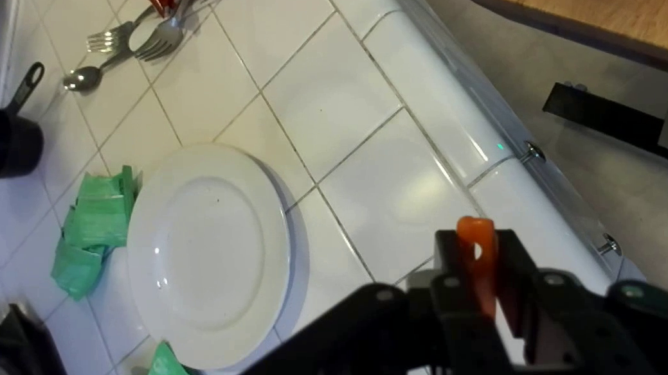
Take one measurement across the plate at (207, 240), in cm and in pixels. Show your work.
Actual span ≈ 20.7 cm
Edges: (199, 145), (219, 368)
Span in pixels = √((219 - 199)² + (368 - 145)²) = 224 px
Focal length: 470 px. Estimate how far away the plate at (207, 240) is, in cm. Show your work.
Distance from the camera = focal length · actual span / span in pixels = 470 · 20.7 / 224 = 43.4 cm
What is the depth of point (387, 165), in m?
0.384
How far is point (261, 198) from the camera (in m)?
0.414
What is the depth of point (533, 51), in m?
1.337
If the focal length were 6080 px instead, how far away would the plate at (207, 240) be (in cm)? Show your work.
Distance from the camera = focal length · actual span / span in pixels = 6080 · 20.7 / 224 = 561.9 cm
